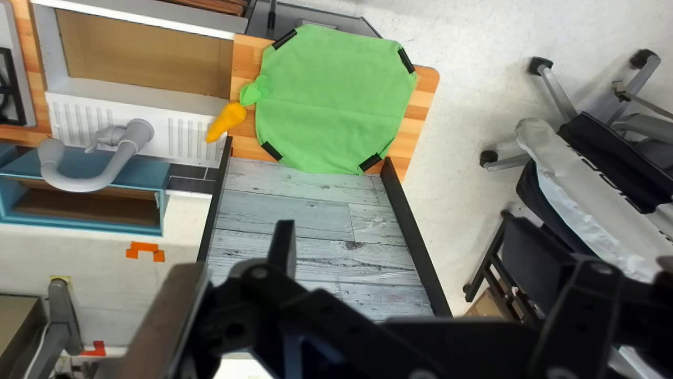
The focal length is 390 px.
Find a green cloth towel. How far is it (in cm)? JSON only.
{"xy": [333, 87], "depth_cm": 74.7}
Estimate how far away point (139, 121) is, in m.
0.760
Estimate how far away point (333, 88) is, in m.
0.748
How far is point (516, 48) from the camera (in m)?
1.282
